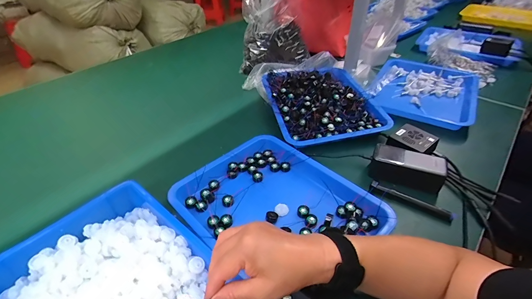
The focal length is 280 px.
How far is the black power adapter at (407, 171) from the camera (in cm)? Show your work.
Endpoints: (371, 159), (446, 178)
True size: about 15.0 cm
Size in pixels = sqrt((446 - 371)^2 + (178 - 159)^2) = 77 px
Depth = focal length * true size / size in pixels = 280 * 15.0 / 77 = 54.5 cm
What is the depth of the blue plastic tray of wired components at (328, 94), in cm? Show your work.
Endpoints: (283, 136), (389, 116)
True size: about 28.5 cm
Size in pixels = sqrt((389 - 283)^2 + (136 - 116)^2) = 108 px
Depth = focal length * true size / size in pixels = 280 * 28.5 / 108 = 73.9 cm
